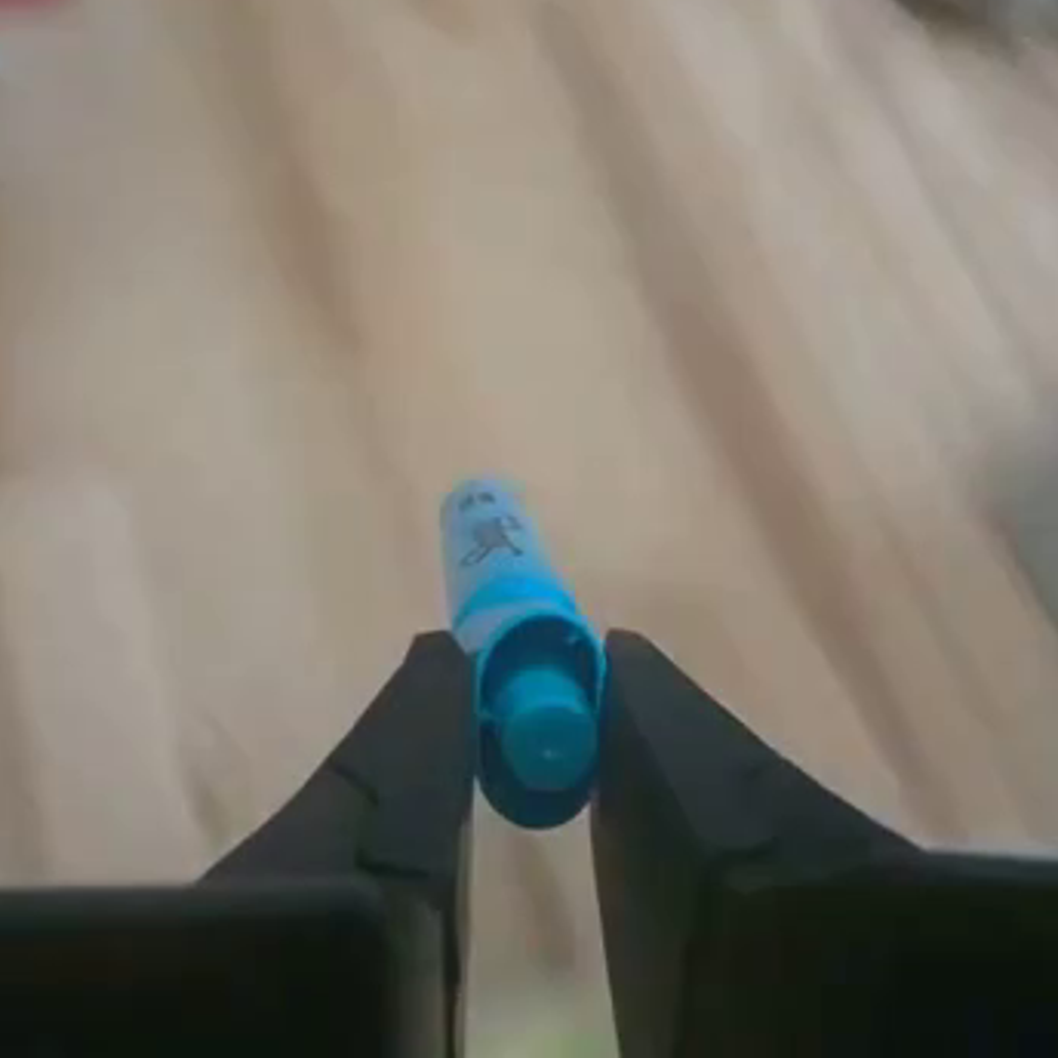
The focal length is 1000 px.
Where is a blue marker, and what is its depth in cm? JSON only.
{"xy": [527, 638], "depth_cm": 10.0}
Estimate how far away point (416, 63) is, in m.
0.399
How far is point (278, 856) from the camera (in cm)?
6.1
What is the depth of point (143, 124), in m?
0.369
